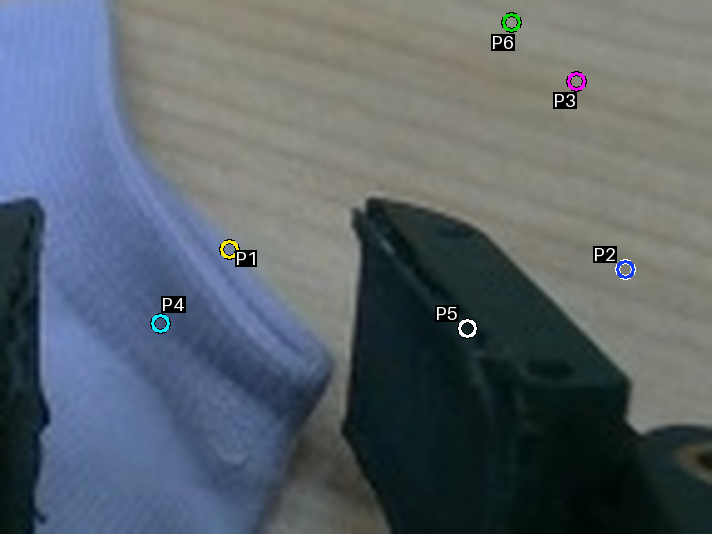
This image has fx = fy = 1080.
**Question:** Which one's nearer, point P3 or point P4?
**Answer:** point P4

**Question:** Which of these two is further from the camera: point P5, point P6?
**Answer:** point P6

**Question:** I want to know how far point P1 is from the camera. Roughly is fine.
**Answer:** 0.13 metres

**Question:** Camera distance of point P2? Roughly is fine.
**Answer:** 0.13 metres

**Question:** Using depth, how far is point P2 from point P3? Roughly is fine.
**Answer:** 0.03 metres

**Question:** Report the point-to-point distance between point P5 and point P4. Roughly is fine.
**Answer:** 0.05 metres

